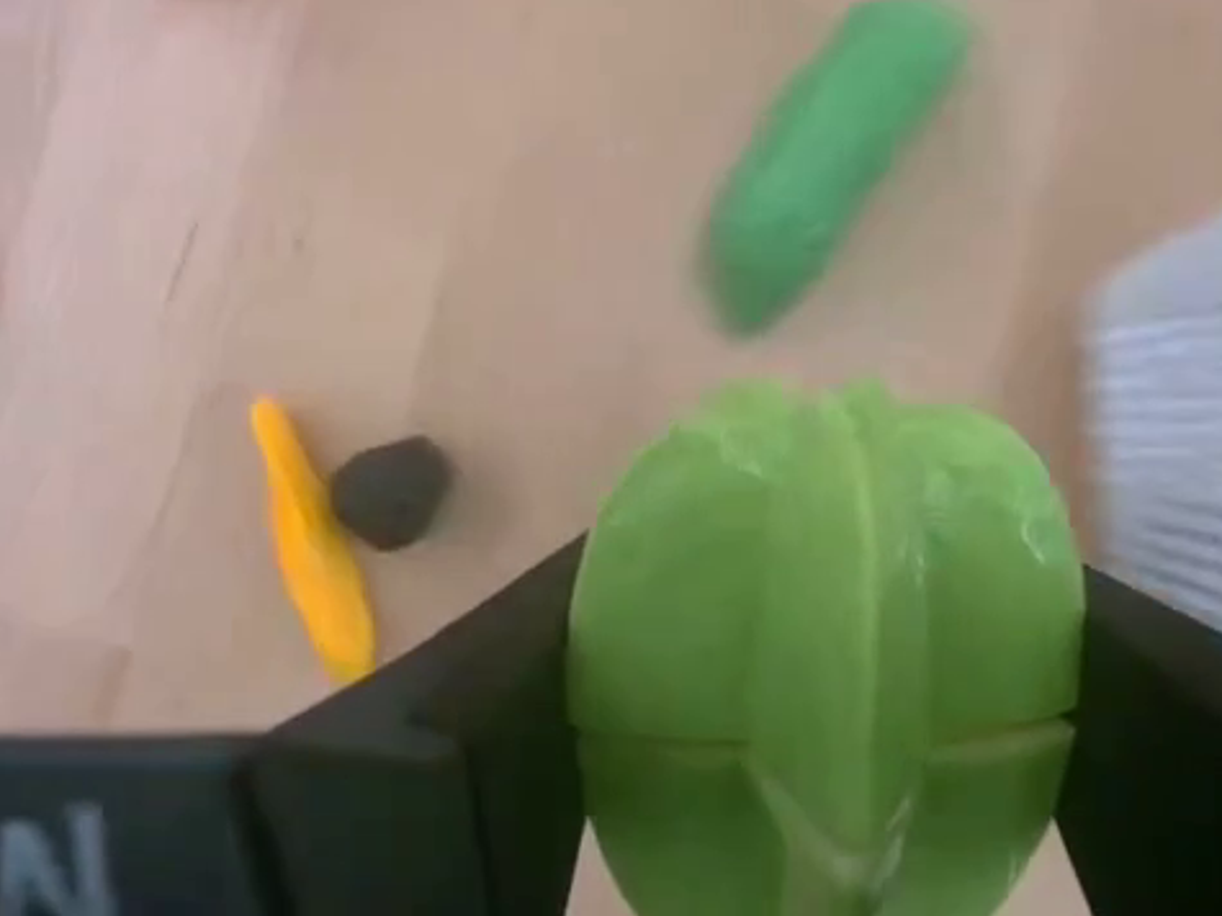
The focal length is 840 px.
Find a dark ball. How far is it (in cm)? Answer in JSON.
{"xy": [392, 482], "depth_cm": 18.4}
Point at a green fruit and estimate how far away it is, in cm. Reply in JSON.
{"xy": [827, 600], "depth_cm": 7.3}
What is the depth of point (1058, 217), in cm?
21.6
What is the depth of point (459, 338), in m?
0.20
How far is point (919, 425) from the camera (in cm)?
8.2
